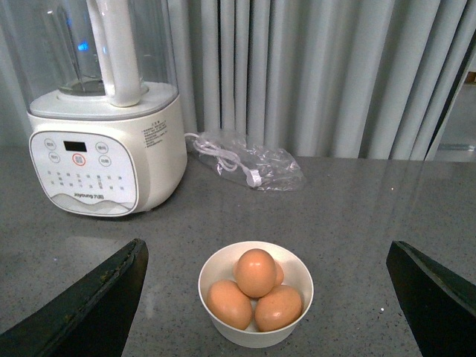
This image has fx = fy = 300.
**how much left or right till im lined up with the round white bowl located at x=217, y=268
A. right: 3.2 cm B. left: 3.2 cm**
B

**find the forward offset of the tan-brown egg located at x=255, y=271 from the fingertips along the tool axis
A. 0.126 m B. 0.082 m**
A

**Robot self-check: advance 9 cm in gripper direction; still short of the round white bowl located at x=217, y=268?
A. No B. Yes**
B

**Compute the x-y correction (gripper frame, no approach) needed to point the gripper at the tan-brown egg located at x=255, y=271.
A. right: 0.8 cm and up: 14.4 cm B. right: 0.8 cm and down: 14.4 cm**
B

